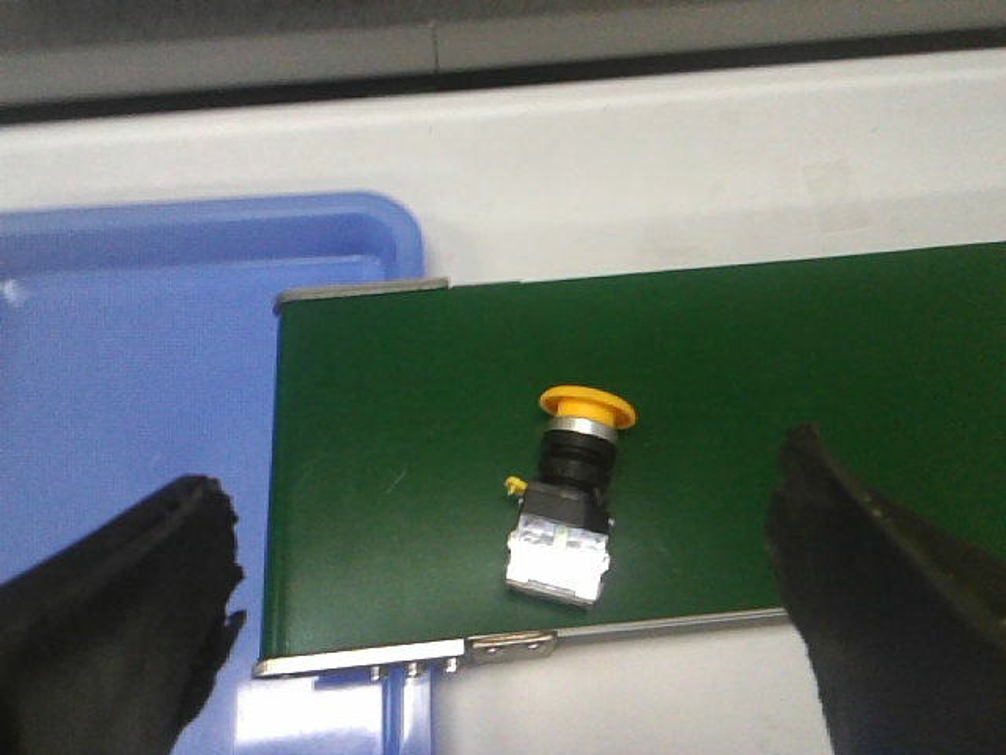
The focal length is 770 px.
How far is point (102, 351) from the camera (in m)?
0.396
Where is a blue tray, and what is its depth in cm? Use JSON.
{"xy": [137, 323], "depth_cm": 40.2}
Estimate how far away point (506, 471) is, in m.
0.308
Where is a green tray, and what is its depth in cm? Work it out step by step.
Location: (406, 400)
Edges: (618, 277), (645, 626)
Apparent size = sqrt((645 - 618)^2 + (626 - 277)^2) = 350 px
Physical size ≈ 14.4 cm
Distance from the camera = focal length * physical size / apparent size = 770 * 14.4 / 350 = 31.7 cm
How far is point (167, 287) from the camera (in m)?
0.409
